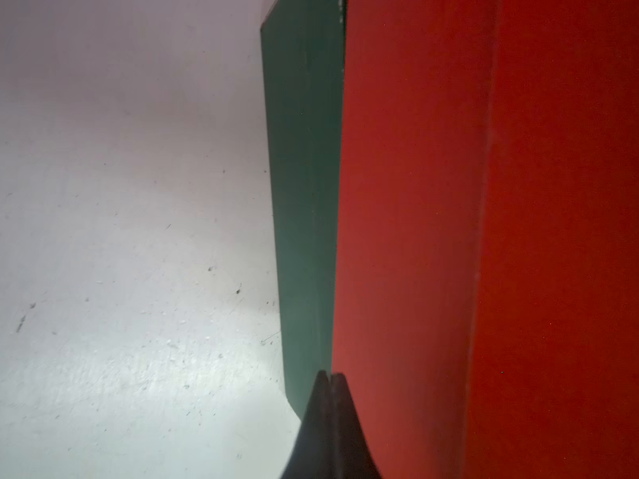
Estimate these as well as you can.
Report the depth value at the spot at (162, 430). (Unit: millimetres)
217 mm
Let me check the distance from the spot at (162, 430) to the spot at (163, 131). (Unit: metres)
0.218 m
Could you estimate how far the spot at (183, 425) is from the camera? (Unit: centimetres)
22.5 cm
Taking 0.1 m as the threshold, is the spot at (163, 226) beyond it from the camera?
yes
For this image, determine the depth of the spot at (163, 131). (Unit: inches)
7.8 in
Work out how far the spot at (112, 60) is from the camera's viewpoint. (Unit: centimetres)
18.0 cm
